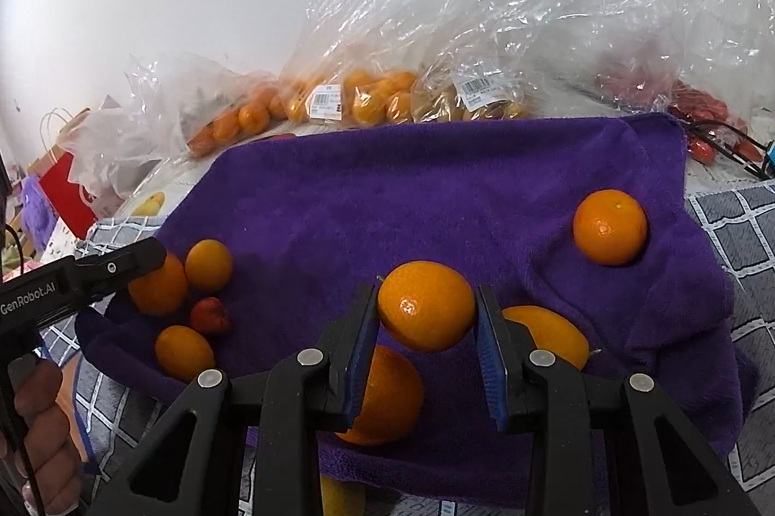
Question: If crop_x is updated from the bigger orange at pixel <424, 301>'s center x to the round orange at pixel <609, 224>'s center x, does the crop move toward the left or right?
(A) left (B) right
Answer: B

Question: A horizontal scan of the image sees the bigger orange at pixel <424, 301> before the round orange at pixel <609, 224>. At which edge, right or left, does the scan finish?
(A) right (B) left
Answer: A

